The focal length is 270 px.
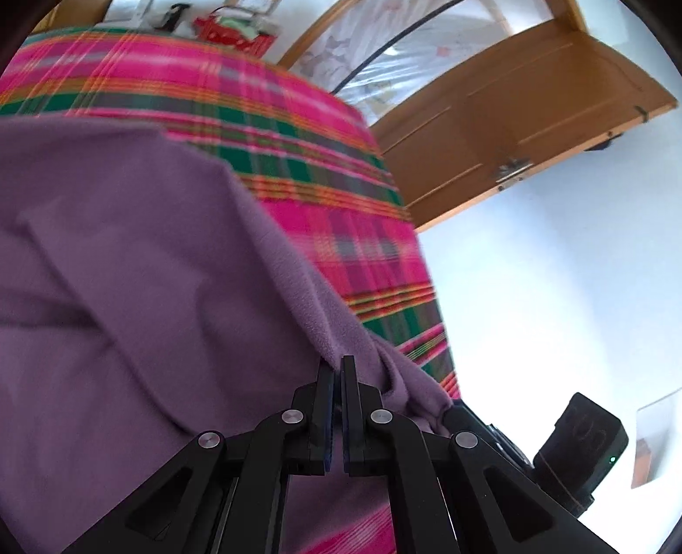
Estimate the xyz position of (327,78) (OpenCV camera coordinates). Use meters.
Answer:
(-0.081, -1.235, 1.337)

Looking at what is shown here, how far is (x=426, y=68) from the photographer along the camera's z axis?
1289 millimetres

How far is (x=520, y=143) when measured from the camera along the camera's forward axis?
811mm

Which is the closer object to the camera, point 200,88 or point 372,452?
point 372,452

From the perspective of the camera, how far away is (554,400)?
2.701 ft

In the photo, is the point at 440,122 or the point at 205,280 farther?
the point at 440,122

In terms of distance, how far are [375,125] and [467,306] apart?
1357mm

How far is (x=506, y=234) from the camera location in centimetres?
109.5

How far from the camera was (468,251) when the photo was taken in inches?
48.96

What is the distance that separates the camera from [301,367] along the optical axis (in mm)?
135

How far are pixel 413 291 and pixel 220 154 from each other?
11.47 inches

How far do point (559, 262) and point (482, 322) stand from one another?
1.553 feet

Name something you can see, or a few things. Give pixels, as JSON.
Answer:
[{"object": "purple fleece garment", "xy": [123, 276]}]

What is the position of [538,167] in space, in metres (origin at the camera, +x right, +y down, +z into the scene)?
(0.733, -0.422, 0.747)

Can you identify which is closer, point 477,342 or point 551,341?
point 551,341

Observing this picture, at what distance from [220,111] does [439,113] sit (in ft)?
4.597

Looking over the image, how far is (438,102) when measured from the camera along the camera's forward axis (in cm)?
125.9

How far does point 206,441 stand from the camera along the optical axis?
0.062m
